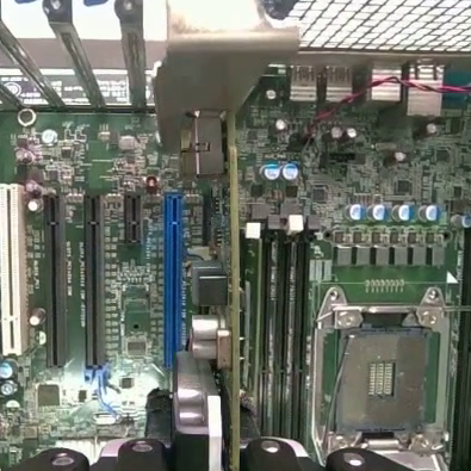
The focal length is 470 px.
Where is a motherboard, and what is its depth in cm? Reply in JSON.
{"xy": [115, 210], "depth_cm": 24.4}
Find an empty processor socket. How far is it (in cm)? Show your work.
Pixel: (383, 372)
Edge pixels: (379, 432), (385, 329)
Size in the image = √((385 − 379)² + (432 − 329)²) = 103 px
Actual size ≈ 5.7 cm
Depth = focal length × actual size / size in the image = 470 × 5.7 / 103 = 26.0 cm
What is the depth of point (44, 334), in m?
0.247
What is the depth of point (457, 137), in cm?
24.9
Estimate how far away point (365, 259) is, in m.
0.245
